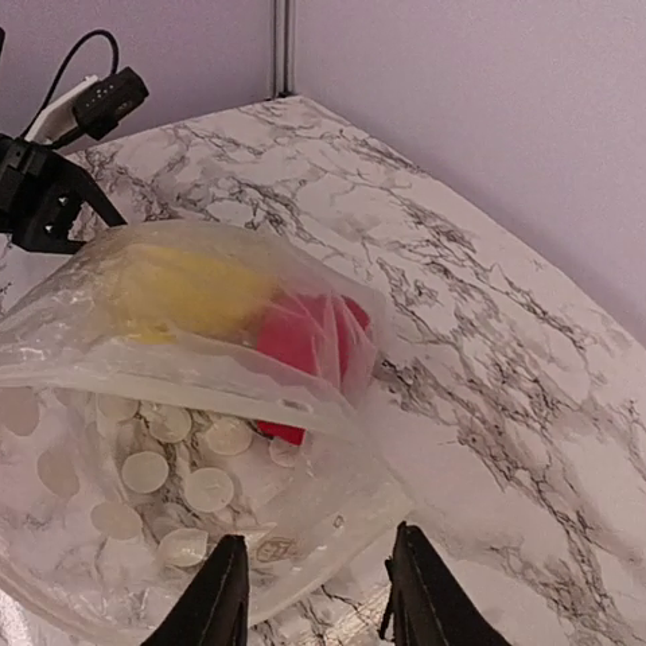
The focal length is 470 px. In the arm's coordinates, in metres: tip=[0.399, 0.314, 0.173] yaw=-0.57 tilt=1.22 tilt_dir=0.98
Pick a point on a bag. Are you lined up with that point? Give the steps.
Bag: at (123, 424)
Where the gripper would land if it went straight down: (297, 628)
Error right in the image: about -0.116 m
Error up in the image: about 0.122 m
Image right, in the arm's axes = (cos(yaw), sin(yaw)) = (cos(-0.57), sin(-0.57)) = (0.842, -0.540)
Image up, in the arm's axes = (-sin(yaw), cos(yaw)) = (0.540, 0.842)
Move = error right * image right + error up * image up = -0.116 * (0.842, -0.540) + 0.122 * (0.540, 0.842) = (-0.032, 0.165) m
New position = tip + move = (0.399, 0.314) + (-0.032, 0.165) = (0.367, 0.479) m
Distance to move = sqrt((-0.032)^2 + 0.165^2) = 0.168 m
Lined up (within 0.02 m)? 0.168 >= 0.02, so no
